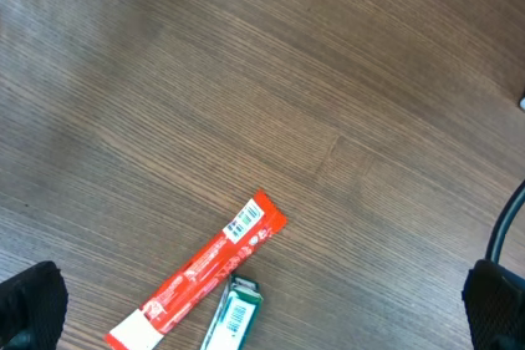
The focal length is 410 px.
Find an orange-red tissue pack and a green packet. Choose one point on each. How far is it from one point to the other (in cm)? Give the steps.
Orange-red tissue pack: at (134, 336), depth ≈ 29.7 cm
Green packet: at (239, 303), depth ≈ 28.1 cm
Difference across the image ≈ 8.5 cm
Depth difference = 29.7 - 28.1 = 1.6 cm
Total distance = √(difference across the image² + depth difference²) = √(8.5² + 1.6²) = 8.6 cm
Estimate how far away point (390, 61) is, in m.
0.34
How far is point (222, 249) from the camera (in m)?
0.31
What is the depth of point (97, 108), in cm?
29.4
